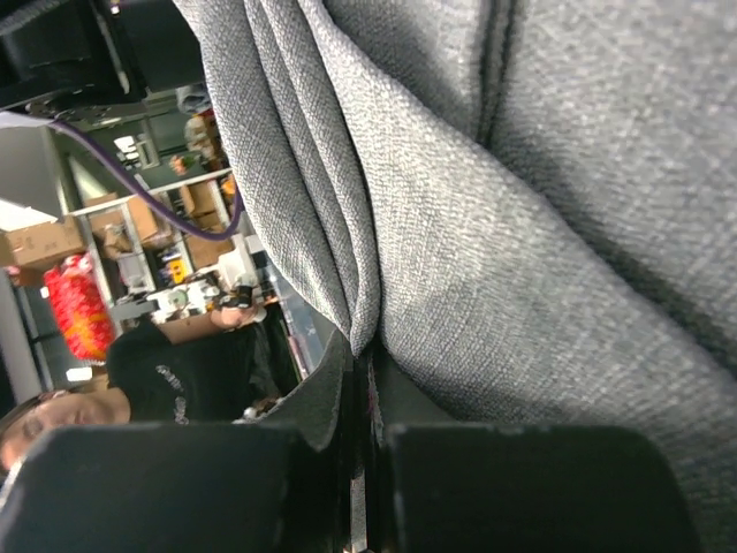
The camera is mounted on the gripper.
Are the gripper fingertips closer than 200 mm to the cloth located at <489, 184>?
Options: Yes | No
Yes

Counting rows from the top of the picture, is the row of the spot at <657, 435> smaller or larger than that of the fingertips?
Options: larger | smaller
larger

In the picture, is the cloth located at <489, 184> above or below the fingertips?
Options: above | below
above

